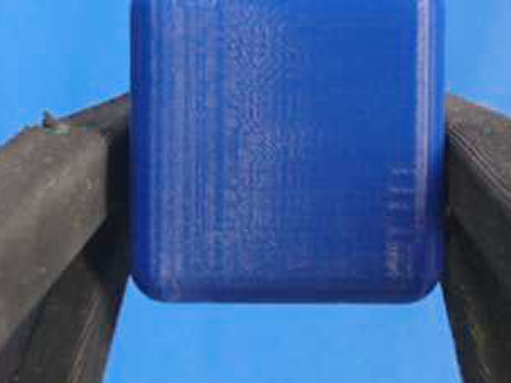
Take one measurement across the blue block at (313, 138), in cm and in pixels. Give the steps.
Real span: about 3.7 cm
Edges: (132, 138), (442, 138)
Span in pixels = 442 - 132 = 310 px
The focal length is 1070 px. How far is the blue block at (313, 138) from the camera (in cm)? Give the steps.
Depth = focal length * real span / span in pixels = 1070 * 3.7 / 310 = 12.8 cm
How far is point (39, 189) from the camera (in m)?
0.11
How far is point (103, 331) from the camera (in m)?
0.14
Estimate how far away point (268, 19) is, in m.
0.13
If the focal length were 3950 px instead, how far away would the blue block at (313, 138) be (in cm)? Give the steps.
Depth = focal length * real span / span in pixels = 3950 * 3.7 / 310 = 47.1 cm
